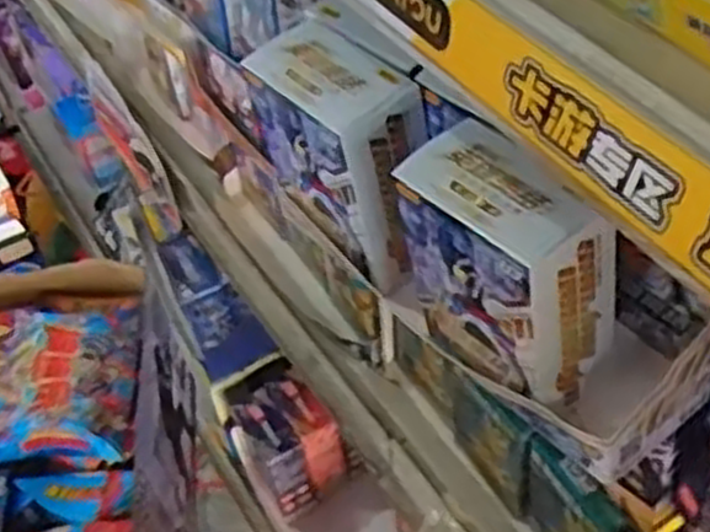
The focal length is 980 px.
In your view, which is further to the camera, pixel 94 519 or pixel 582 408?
pixel 94 519

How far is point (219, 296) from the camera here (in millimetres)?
836

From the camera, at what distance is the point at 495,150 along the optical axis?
35.1 cm

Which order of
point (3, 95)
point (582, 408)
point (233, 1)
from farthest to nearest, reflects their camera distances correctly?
point (3, 95) → point (233, 1) → point (582, 408)

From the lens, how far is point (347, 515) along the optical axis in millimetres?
904

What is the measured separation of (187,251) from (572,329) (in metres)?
0.547

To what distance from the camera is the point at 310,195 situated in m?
0.441

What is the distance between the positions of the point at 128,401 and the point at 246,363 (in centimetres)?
31.8

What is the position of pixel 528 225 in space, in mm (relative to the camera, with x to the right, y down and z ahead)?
(58, -14, 323)

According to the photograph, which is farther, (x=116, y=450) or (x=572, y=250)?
(x=116, y=450)

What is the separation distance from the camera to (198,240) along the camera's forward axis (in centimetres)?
83.9

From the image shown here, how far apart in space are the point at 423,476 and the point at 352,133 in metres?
0.295

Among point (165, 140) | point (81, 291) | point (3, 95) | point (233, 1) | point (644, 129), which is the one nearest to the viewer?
point (644, 129)

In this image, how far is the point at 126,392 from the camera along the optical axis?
1.846 ft

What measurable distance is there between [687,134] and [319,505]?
0.731 meters

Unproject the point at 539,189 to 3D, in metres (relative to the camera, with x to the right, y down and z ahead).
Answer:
(0.064, -0.026, 0.336)

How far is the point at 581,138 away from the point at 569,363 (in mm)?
132

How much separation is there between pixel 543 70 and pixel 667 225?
2.18 inches

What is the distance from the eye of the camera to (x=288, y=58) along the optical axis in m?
0.405

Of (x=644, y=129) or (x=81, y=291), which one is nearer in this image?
(x=644, y=129)

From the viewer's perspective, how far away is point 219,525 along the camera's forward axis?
104.6 centimetres

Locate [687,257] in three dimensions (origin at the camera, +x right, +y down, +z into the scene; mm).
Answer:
(82, -2, 238)

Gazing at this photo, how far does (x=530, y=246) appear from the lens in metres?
0.318
